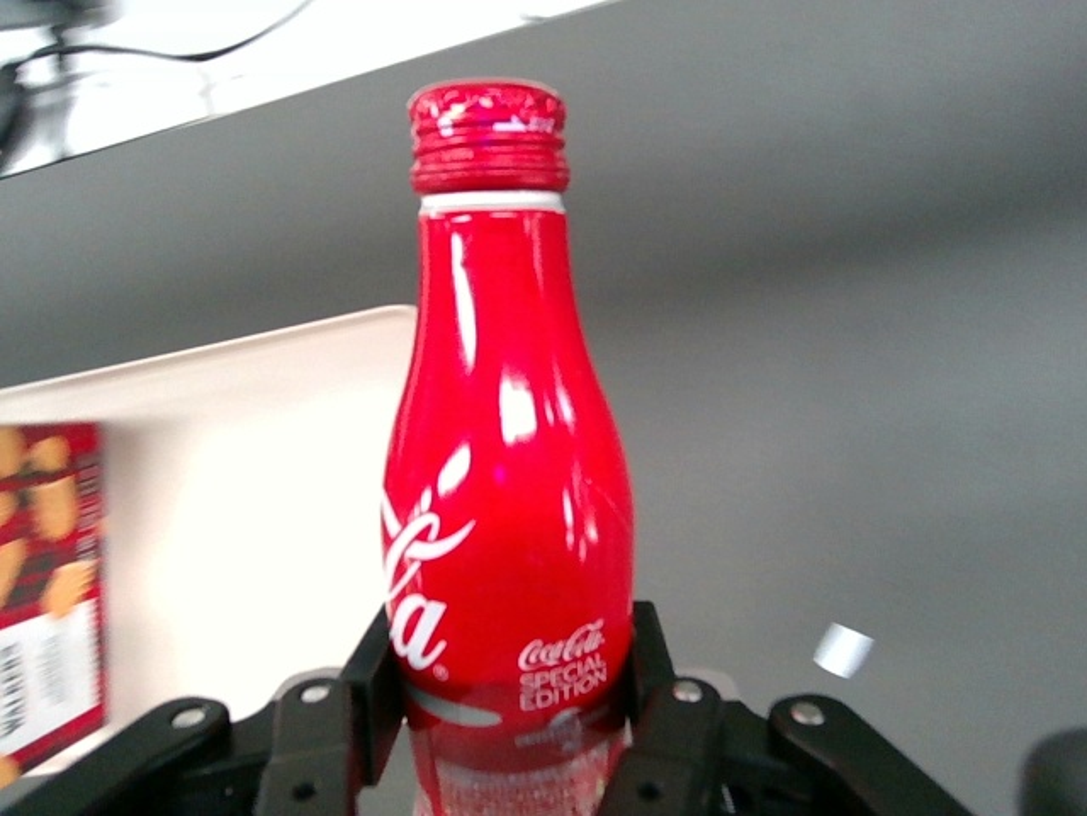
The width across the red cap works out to 0.6 inches.
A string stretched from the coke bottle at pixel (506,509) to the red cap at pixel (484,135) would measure 2.3 inches.
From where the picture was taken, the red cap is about 3.9 inches away.
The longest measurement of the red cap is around 0.9 inches.
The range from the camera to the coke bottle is 4.0 inches.
